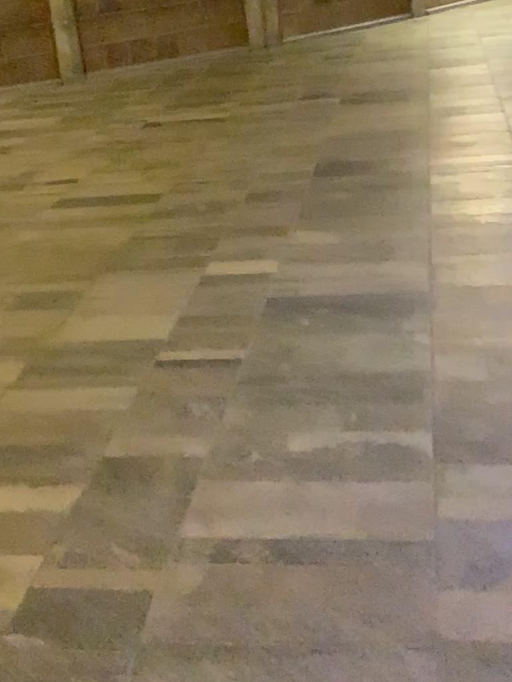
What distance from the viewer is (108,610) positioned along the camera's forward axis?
2.35 m

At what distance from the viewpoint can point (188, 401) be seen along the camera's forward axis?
3230mm

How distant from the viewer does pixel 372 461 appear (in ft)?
9.23

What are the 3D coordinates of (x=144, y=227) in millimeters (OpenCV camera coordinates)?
(-518, -522, 4850)

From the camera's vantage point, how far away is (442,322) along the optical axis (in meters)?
3.60

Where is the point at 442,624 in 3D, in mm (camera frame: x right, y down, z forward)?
(370, 563, 2212)

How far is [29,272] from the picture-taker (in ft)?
14.6

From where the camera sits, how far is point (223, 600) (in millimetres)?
2348

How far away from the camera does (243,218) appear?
15.9 ft

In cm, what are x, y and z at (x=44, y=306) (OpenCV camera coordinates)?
(-82, -13, 408)

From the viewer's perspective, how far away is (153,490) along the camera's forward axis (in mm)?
2777

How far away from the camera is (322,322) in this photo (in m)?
3.70

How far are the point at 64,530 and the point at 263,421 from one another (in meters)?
0.69
